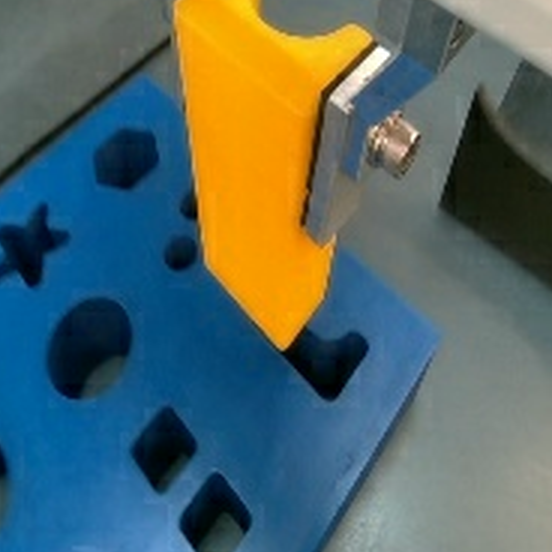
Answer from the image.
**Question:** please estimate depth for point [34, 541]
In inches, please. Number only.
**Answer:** 7.5

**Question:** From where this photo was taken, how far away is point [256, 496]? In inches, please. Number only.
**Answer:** 8.0

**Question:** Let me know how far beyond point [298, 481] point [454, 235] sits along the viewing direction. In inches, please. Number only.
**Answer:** 4.8

